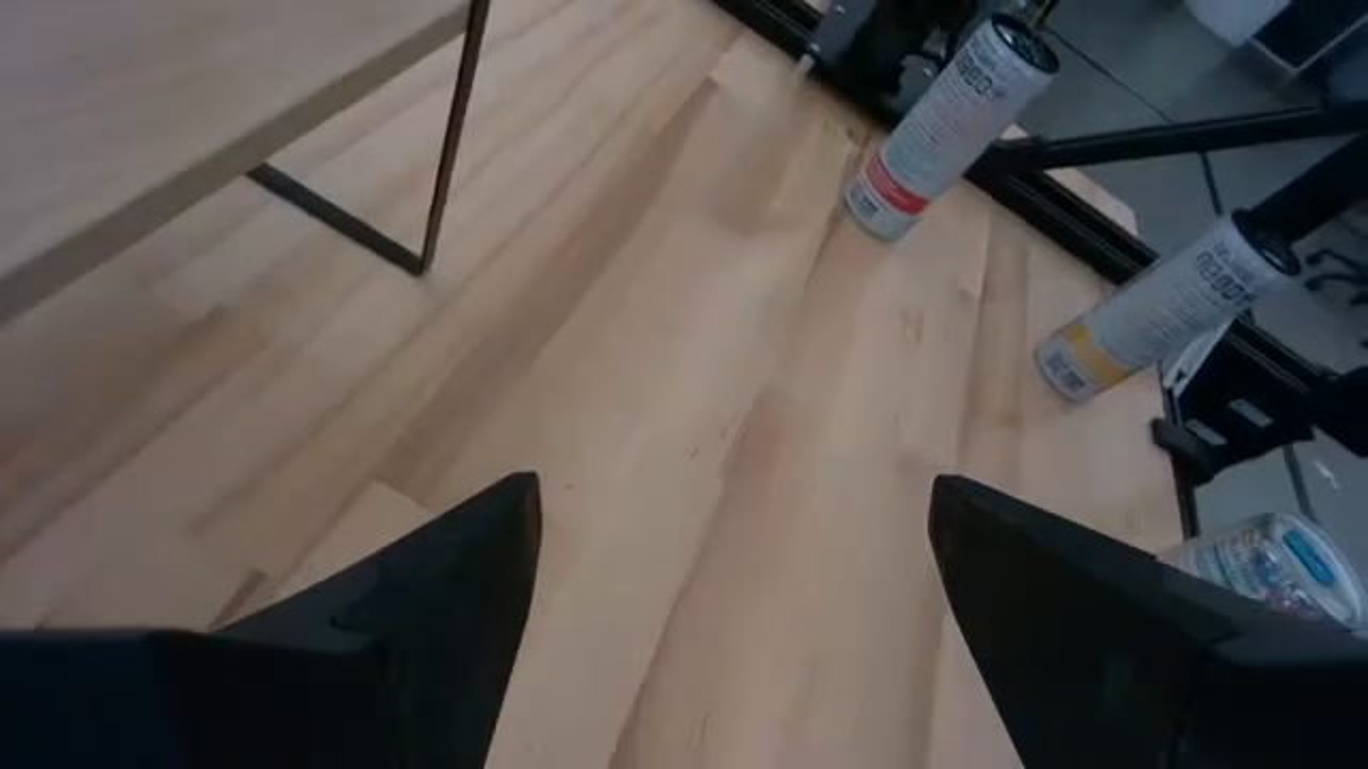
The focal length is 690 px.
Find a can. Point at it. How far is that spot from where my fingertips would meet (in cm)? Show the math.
Where the fingertips would meet: at (752, 512), depth: about 11.0 cm
Can: at (1005, 65), depth: about 41.7 cm
Forward = object depth - fingertip depth = 41.7 - 11.0 = 30.7 cm
Right of the fingertips: about 18.3 cm
Down from the fingertips: about -21.7 cm
Distance = sqrt(forward^2 + right^2 + down^2) = sqrt(30.7^2 + 18.3^2 + (-21.7)^2) = 41.8 cm
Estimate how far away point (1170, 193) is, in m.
2.947
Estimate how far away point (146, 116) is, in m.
0.152
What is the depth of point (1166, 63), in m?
4.576
